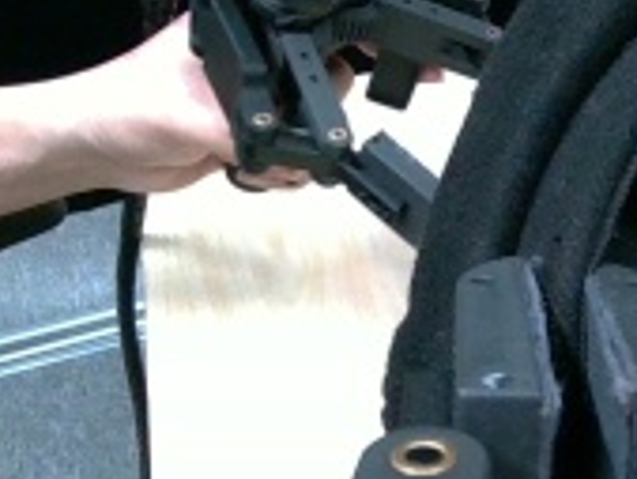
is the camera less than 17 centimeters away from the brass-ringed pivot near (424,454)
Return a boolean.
True
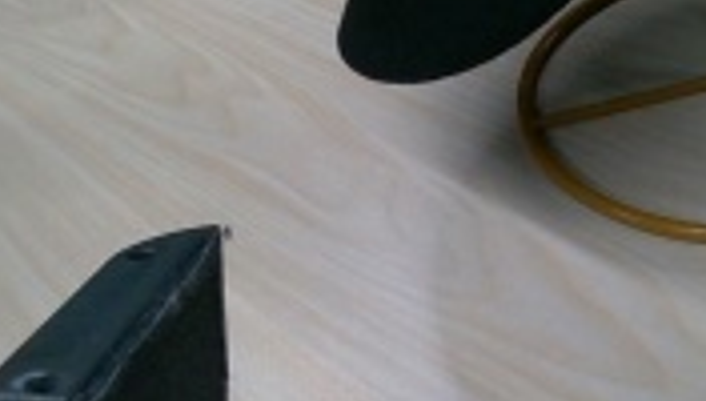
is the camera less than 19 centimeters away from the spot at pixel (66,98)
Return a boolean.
False
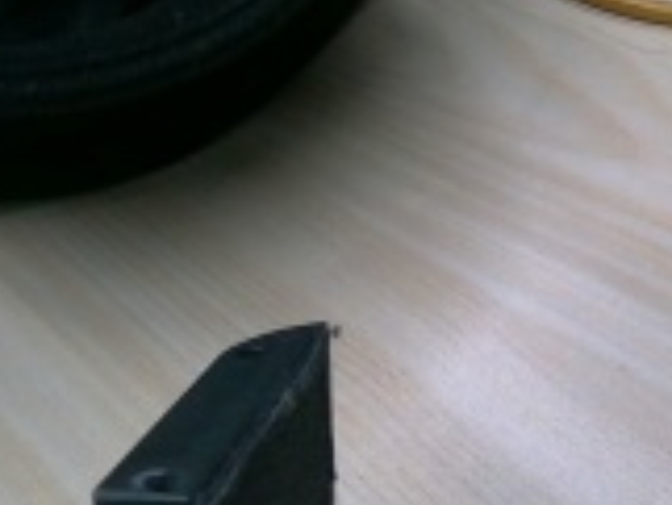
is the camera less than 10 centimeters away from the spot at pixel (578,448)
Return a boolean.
False
